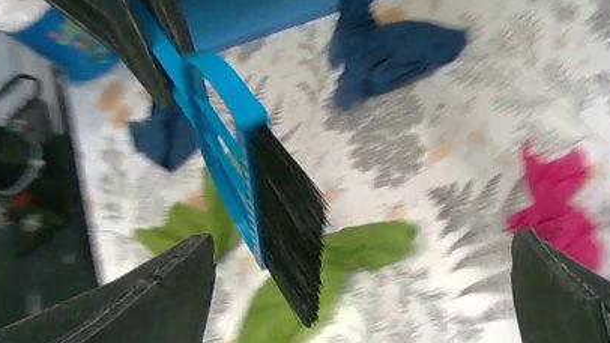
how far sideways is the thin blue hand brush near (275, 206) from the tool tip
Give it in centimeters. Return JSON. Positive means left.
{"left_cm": 2.6}
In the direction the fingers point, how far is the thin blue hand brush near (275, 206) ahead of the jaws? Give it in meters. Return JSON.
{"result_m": 0.023}
